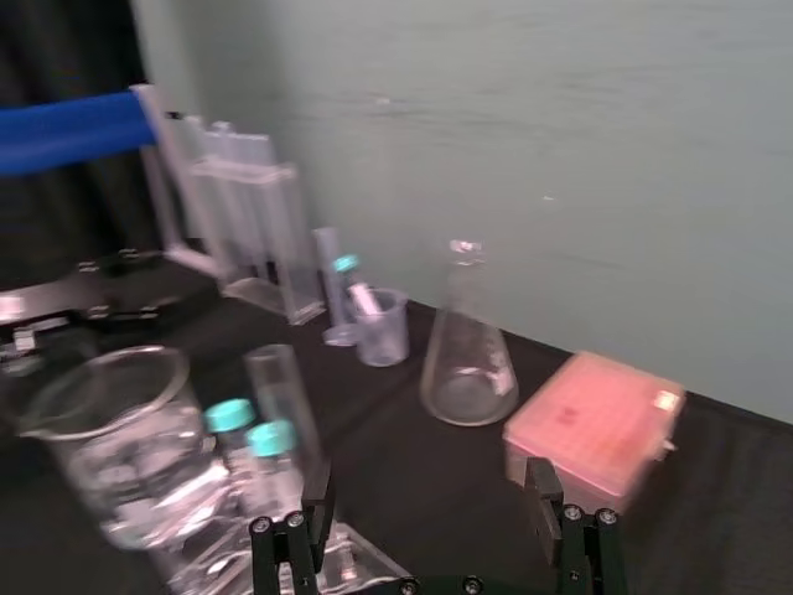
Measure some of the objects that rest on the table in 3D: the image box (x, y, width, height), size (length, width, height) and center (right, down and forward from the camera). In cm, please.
- clear plastic tray: [504, 352, 180, 160]; [11.4, 8.9, 5.8]; [15.0, 10.6, 36.3] cm

